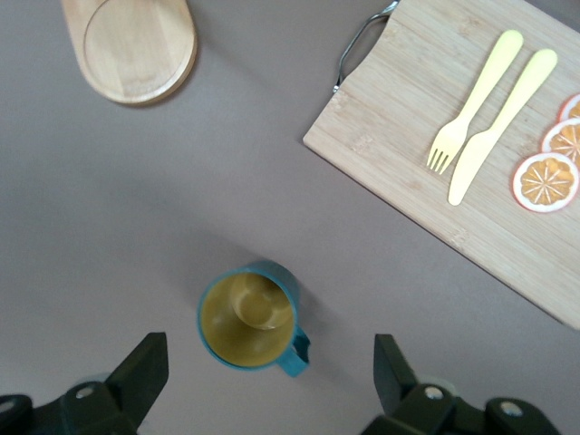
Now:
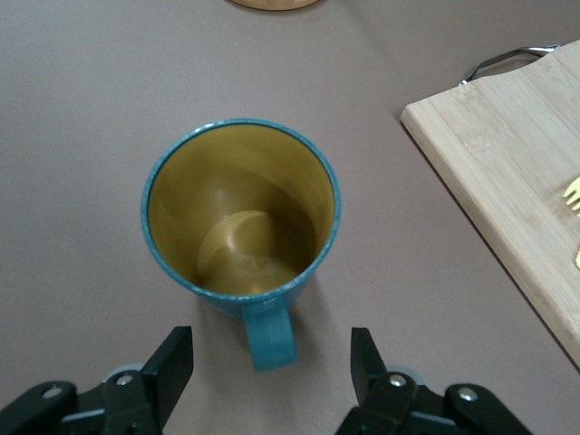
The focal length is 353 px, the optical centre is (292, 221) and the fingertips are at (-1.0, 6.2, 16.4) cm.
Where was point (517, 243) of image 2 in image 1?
[410, 207]
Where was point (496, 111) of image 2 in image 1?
[366, 105]
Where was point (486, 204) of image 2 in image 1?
[382, 189]
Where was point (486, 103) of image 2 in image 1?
[357, 103]
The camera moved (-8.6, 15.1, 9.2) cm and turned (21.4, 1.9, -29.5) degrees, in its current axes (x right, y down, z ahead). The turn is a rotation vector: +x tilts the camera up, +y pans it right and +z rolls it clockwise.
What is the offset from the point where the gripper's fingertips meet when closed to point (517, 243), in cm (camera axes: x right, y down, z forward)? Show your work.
Same point in image 1: (410, 207)
Lens distortion: small
Without the rotation = (410, 207) rotated by (-21.4, -1.9, 29.5) degrees = (363, 401)
Disparity in y = 401 - 243 = 158 px
Pixels from centre = 401 - 221 = 180 px
Depth = (focal length * move down - pixels from centre * move ahead) / disparity = (353 * 15.1 - 180 * 9.2) / 158 = (5330.3 - 1656) / 158 = 3674.3 / 158 = 23.3 cm
Right of the camera: about 15.1 cm
Down from the camera: about 1.5 cm
Offset = (right, down, depth) - fingertips = (15.1, 1.5, 23.3) - (-1.0, 6.2, 16.4) = (16.1, -4.7, 6.9) cm
Is that point where the fingertips would close? no
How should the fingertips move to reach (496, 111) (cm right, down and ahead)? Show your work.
Same point in image 1: (366, 105)
Lens distortion: small
Without the rotation = (366, 105) rotated by (-21.4, -1.9, 29.5) degrees = (365, 282)
Disparity in y = 282 - 111 = 171 px
Pixels from centre = 282 - 221 = 61 px
Depth = (focal length * move down - pixels from centre * move ahead) / disparity = (353 * 15.1 - 61 * 9.2) / 171 = (5330.3 - 561.2) / 171 = 4769.1 / 171 = 27.9 cm
Right of the camera: about 16.3 cm
Down from the camera: about -8.8 cm
Offset = (right, down, depth) - fingertips = (16.3, -8.8, 27.9) - (-1.0, 6.2, 16.4) = (17.3, -15.0, 11.5) cm
Is that point where the fingertips would close? no
